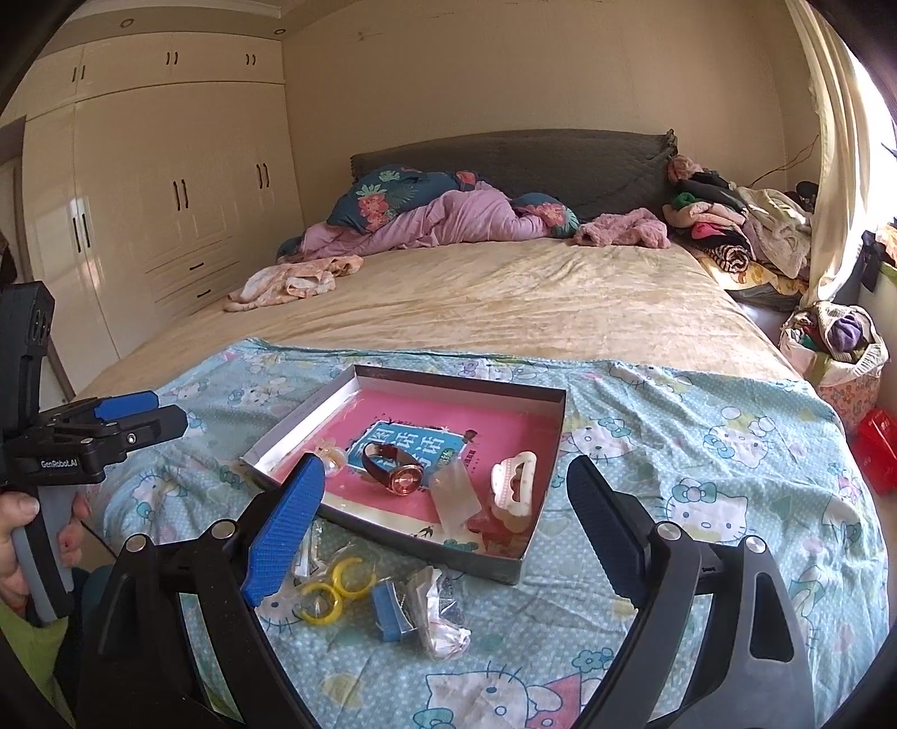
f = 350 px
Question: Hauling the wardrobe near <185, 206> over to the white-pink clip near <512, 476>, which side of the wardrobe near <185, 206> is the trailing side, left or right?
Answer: Left

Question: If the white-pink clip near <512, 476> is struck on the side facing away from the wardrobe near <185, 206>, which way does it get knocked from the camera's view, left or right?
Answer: Left

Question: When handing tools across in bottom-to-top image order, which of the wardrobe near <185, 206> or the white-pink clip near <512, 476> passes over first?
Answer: The white-pink clip

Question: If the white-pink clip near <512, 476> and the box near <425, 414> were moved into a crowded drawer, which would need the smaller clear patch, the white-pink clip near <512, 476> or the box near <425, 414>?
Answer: The white-pink clip

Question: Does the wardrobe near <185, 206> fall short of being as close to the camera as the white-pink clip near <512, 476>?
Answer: Yes

